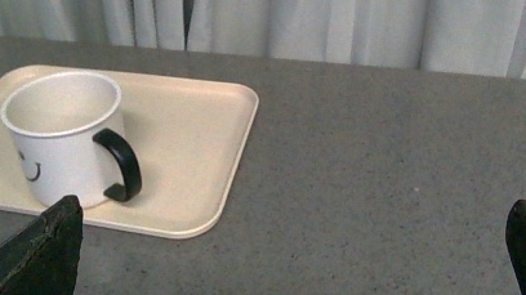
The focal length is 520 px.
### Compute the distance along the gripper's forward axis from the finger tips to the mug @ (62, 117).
30.7 cm

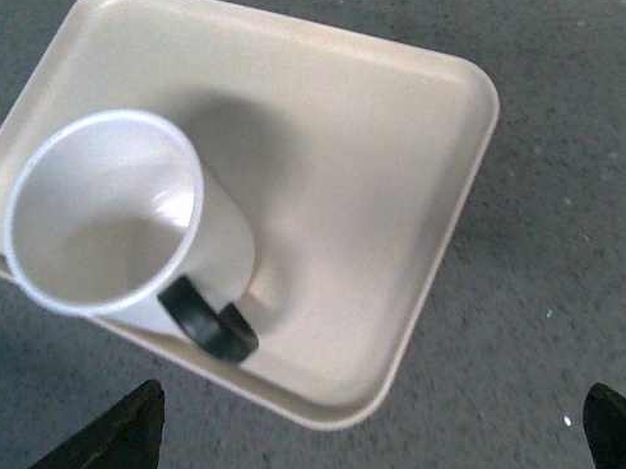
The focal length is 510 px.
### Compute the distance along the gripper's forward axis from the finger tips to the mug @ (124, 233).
16.3 cm

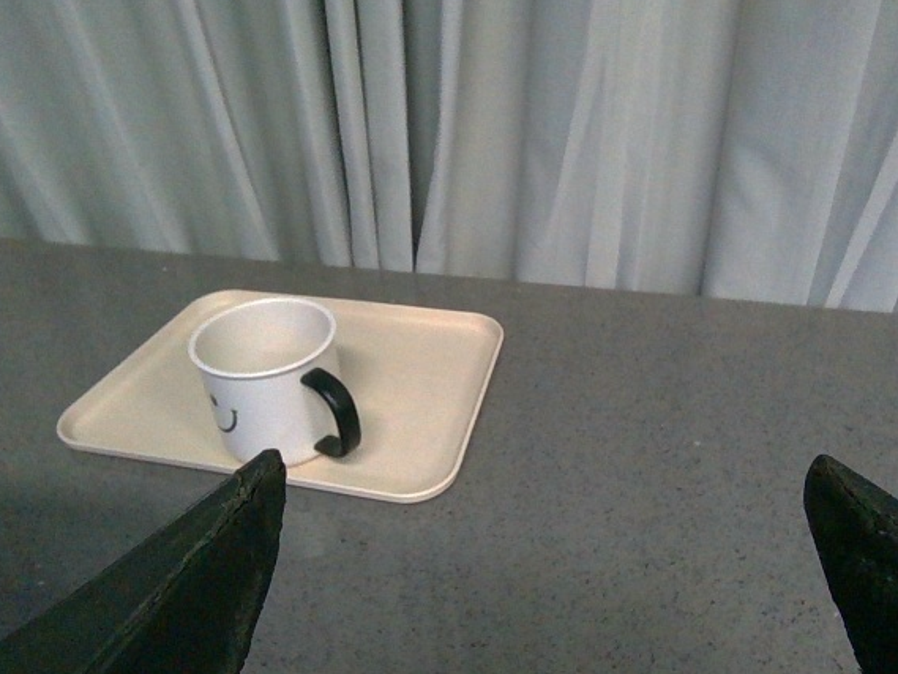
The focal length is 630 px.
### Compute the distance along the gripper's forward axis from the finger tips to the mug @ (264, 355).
30.7 cm

